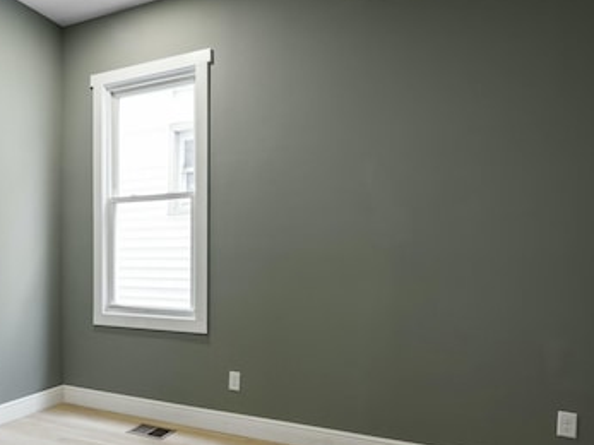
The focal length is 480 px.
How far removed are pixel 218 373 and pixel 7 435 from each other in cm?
143

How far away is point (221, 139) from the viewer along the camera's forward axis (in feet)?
10.5

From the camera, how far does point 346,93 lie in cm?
298

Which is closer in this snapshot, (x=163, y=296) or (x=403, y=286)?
(x=403, y=286)

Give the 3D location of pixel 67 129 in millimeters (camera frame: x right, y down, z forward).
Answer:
(-1846, -747, 3641)

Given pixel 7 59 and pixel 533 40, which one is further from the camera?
pixel 7 59

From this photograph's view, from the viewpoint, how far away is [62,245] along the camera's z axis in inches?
142

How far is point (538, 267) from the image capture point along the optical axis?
2617 mm

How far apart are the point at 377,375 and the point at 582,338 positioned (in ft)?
3.28

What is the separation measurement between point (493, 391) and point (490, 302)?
0.46m

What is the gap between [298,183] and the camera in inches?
119

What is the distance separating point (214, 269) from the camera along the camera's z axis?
3161mm

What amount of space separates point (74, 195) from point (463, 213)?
9.07 feet

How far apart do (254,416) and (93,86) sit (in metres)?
2.70

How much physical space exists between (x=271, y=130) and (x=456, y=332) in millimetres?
1609

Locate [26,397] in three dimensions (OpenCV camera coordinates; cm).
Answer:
(-199, 129, 316)

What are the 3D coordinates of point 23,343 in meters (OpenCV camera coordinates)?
(-2.01, 0.89, 3.18)

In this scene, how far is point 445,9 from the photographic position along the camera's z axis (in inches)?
112

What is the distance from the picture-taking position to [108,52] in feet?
11.7

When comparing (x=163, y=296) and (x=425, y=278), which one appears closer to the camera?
(x=425, y=278)

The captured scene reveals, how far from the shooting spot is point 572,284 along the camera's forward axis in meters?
2.57
